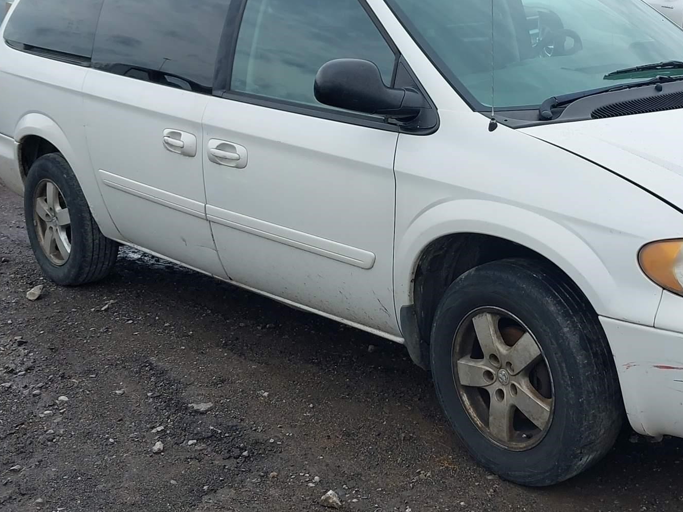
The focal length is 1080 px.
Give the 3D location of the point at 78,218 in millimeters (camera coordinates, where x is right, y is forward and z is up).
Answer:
(-1356, 5732, 199)

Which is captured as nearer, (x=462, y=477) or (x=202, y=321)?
(x=462, y=477)

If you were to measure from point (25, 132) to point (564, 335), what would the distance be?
3.58 m

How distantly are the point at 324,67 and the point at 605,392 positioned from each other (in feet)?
4.67

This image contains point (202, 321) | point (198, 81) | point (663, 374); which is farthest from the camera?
point (202, 321)

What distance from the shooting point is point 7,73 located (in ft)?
19.7

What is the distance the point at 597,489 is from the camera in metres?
3.67

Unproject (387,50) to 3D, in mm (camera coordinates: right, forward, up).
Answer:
(169, 3968, 765)

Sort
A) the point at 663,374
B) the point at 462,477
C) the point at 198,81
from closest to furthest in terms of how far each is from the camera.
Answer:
1. the point at 663,374
2. the point at 462,477
3. the point at 198,81

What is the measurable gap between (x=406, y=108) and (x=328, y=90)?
0.28m

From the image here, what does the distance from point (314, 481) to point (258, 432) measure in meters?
0.47

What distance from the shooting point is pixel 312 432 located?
4247mm

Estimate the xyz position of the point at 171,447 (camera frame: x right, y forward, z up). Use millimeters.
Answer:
(-637, 4204, -719)

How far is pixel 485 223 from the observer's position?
351cm

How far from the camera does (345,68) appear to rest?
3649 mm

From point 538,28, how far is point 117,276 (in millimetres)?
3066

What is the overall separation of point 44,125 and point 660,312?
3667mm

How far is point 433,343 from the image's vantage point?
3.82 m

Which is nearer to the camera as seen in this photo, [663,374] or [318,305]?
[663,374]

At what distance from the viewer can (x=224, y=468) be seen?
13.1 feet

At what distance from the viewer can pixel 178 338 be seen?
532cm

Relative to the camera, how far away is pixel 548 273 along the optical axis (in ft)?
11.3

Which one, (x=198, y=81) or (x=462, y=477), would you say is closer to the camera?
(x=462, y=477)
